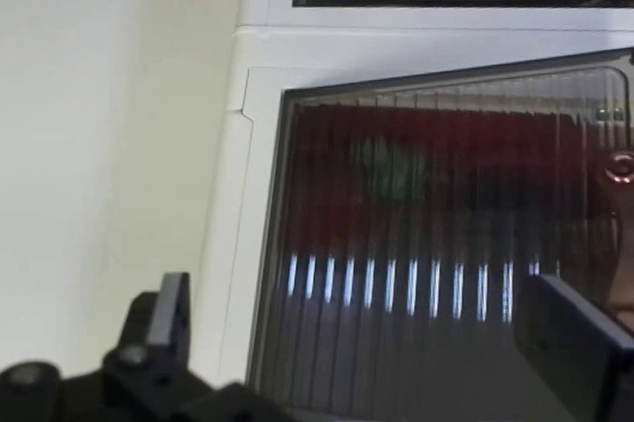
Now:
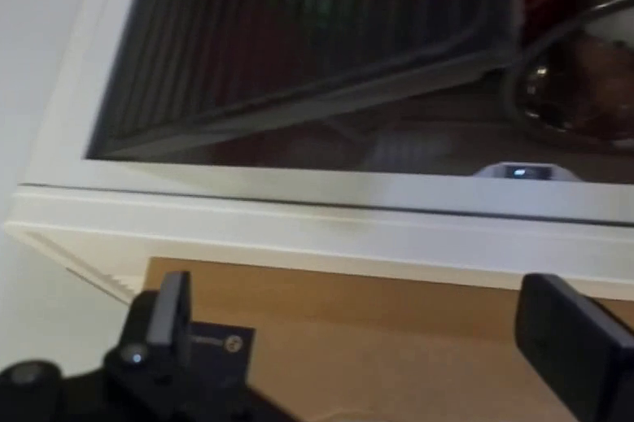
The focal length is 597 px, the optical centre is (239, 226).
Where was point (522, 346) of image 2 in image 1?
on the gripper
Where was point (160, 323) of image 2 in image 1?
on the gripper
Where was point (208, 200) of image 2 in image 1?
out of view
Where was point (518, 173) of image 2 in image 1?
out of view
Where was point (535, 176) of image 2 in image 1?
out of view
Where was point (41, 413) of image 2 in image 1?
on the gripper
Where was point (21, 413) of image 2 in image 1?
on the gripper
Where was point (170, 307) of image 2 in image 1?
on the gripper
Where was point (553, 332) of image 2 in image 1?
on the gripper
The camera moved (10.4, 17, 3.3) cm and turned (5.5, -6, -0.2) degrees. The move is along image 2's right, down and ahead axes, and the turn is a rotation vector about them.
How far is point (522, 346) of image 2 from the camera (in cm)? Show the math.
Same point in image 1: it moves with the camera, so can't triangulate
Depth by eye ~ 16.0 cm
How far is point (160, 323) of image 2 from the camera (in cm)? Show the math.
Same point in image 1: it moves with the camera, so can't triangulate
Depth by eye ~ 13.0 cm
